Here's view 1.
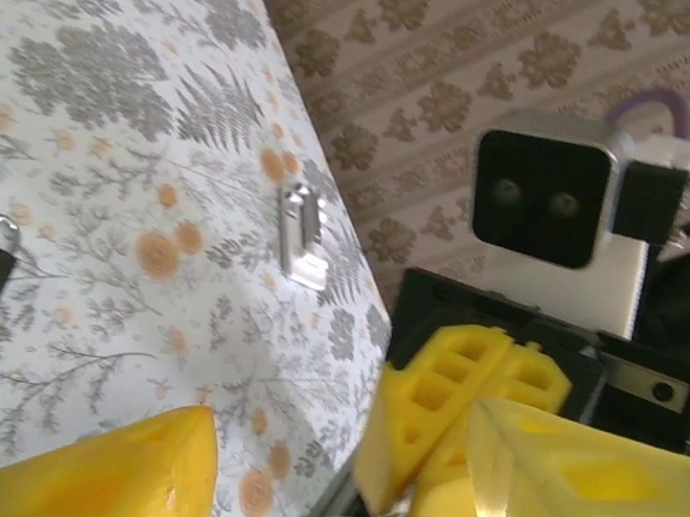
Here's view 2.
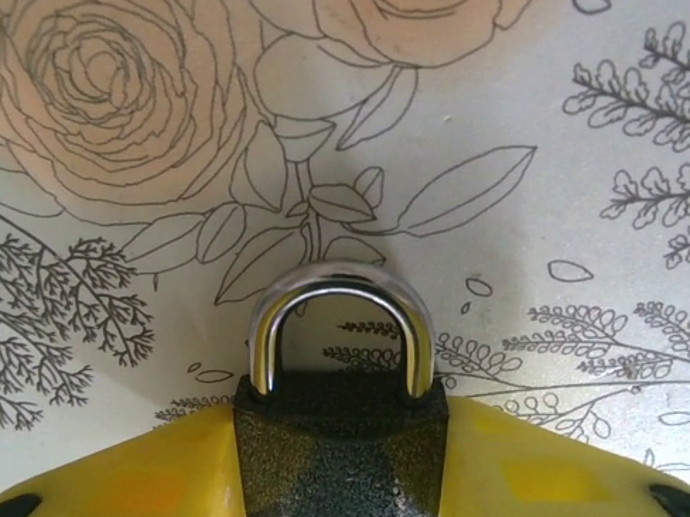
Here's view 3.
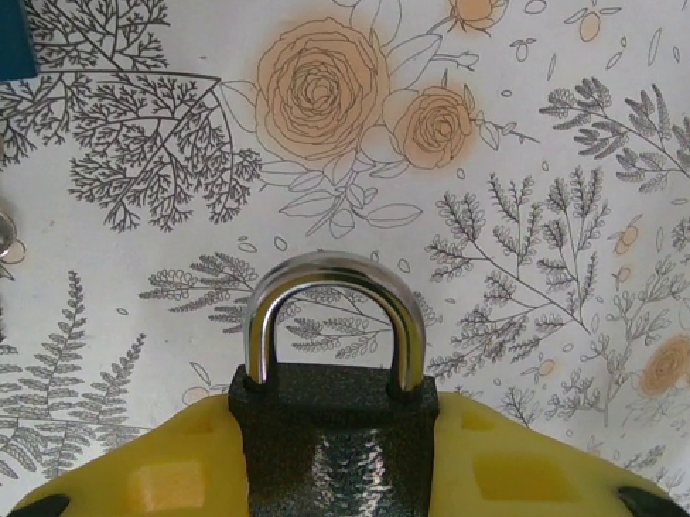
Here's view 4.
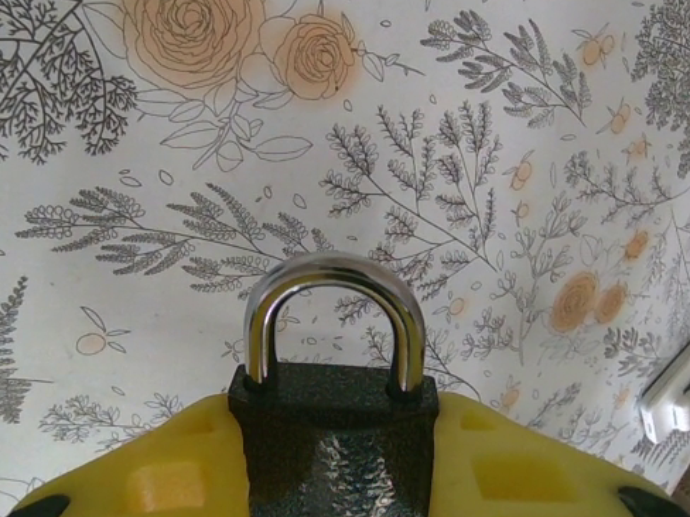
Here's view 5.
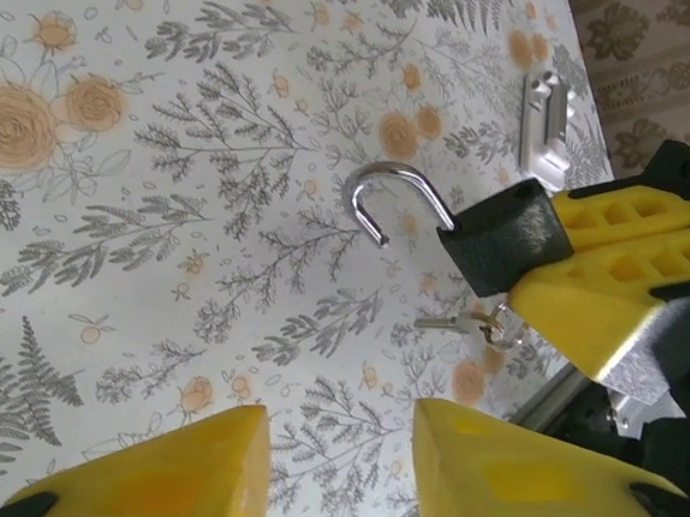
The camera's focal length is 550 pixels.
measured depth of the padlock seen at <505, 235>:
6.0 inches
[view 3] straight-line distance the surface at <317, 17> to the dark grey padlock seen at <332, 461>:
4.4 inches
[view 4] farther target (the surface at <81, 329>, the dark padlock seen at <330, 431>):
the surface at <81, 329>
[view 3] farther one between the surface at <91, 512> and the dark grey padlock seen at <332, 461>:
the dark grey padlock seen at <332, 461>
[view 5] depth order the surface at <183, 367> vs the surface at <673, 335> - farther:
the surface at <183, 367>
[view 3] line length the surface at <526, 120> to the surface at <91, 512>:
6.8 inches
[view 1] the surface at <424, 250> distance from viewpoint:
29.9 inches
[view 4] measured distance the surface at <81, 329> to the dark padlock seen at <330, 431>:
4.6 inches
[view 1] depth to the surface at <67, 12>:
16.1 inches
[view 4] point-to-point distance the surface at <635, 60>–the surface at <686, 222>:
5.6 inches
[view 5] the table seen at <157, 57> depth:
11.7 inches
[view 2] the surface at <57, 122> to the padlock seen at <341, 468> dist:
2.5 inches
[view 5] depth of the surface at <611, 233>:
6.8 inches
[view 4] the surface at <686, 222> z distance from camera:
14.0 inches
